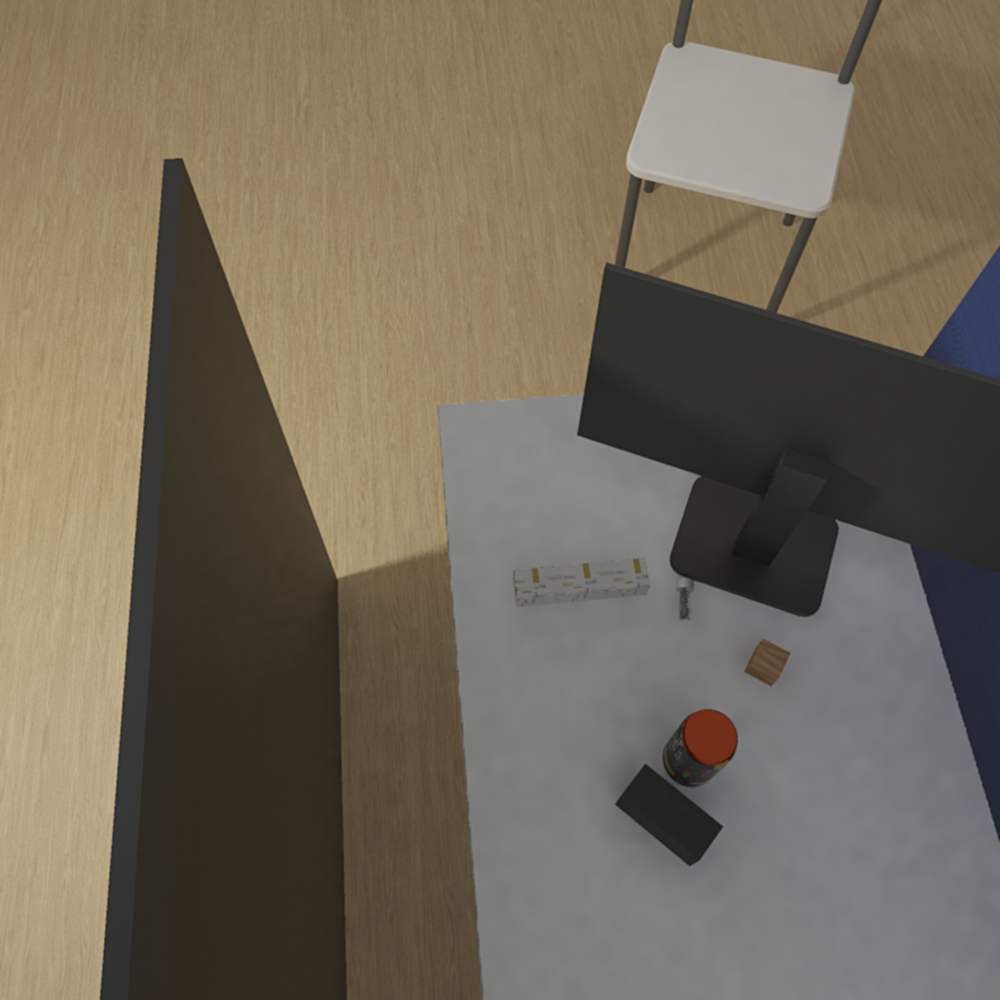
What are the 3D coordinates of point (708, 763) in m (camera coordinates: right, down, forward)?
(0.244, 0.309, 1.158)

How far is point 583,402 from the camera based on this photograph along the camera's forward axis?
4.144ft

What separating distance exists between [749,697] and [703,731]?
7.47 inches

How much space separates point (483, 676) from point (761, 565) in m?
0.428

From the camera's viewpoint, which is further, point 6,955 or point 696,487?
point 6,955

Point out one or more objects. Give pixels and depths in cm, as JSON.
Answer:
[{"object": "box", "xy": [669, 815], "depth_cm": 120.1}, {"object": "monitor", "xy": [790, 436], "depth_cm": 116.5}]

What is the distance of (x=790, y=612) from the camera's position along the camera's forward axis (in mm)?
1385

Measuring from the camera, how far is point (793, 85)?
7.242ft

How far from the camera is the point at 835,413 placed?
3.601 feet

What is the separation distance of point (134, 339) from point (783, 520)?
1769 millimetres

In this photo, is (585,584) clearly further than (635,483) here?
No

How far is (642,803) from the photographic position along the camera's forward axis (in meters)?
1.207

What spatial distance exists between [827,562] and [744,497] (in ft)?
0.490

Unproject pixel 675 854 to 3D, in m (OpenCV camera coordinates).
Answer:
(0.221, 0.446, 1.243)

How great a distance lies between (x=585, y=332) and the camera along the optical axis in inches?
97.01

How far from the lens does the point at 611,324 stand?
1.104 meters

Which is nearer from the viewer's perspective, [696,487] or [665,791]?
[665,791]

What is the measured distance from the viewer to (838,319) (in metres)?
2.491
